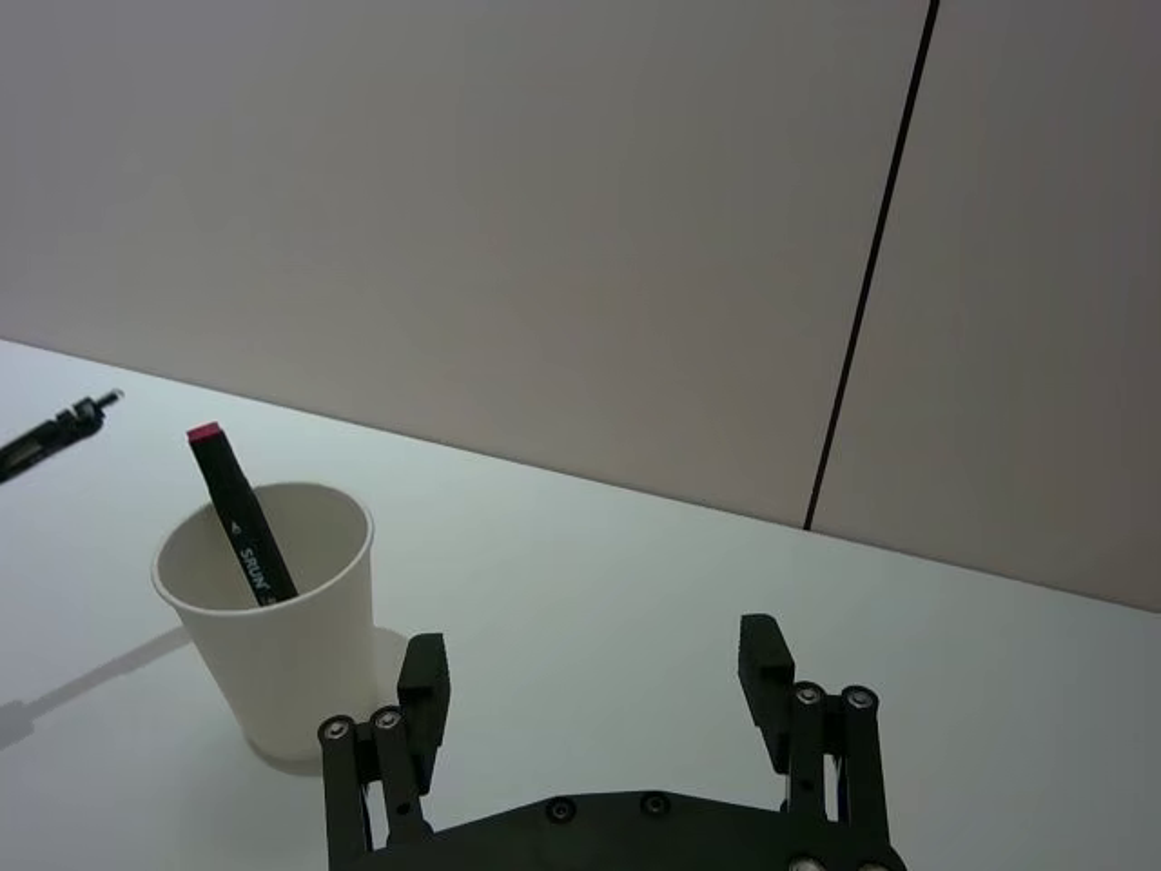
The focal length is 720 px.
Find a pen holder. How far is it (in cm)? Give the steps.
Pixel: (292, 663)
Edge pixels: (207, 663), (368, 564)
Span in the image = √((368 − 207)² + (663 − 564)²) = 189 px
Actual span ≈ 7.5 cm
Distance = focal length × actual span / span in the image = 720 × 7.5 / 189 = 28.6 cm
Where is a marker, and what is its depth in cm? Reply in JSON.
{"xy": [236, 503], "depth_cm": 31.9}
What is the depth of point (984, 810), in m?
0.336
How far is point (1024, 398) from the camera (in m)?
0.395
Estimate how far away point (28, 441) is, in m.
0.304
